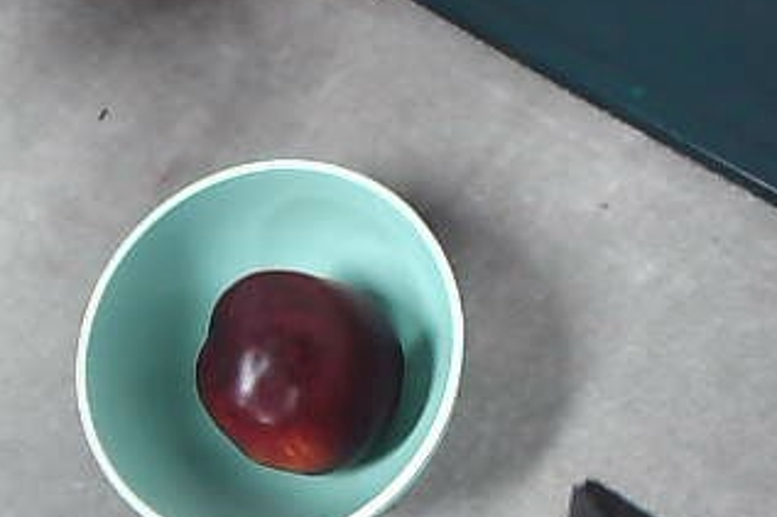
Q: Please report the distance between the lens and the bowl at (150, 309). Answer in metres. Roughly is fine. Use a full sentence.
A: From the lens, the bowl at (150, 309) is about 0.36 metres away.
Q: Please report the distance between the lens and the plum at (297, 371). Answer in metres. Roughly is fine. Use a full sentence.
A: From the lens, the plum at (297, 371) is about 0.31 metres away.
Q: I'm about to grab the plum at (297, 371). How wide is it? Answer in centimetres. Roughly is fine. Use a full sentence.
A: From the image, the width of the plum at (297, 371) is estimated at 6 centimetres.
